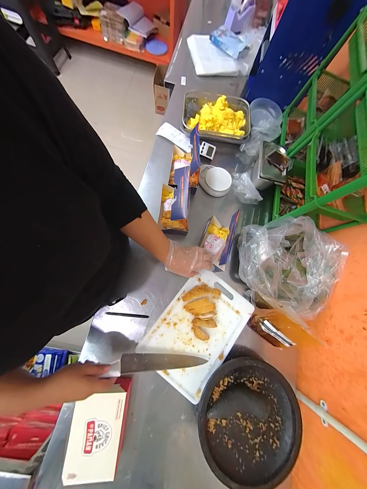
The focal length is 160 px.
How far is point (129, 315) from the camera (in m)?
0.498
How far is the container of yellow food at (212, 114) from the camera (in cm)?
68.8
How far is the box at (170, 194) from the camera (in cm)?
52.9
